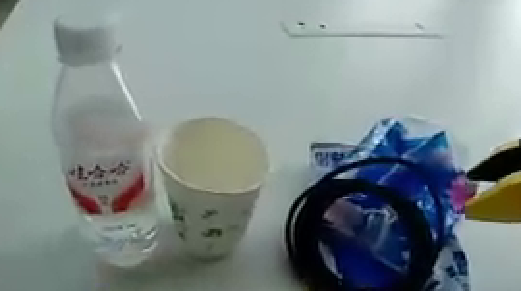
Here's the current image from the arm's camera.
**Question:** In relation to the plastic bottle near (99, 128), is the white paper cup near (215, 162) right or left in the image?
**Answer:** right

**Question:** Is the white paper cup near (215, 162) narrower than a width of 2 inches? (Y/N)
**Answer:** N

